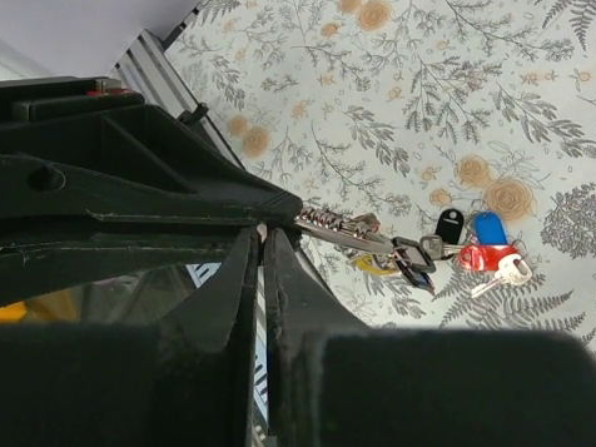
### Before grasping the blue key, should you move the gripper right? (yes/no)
yes

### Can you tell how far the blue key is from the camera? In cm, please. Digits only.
42.9

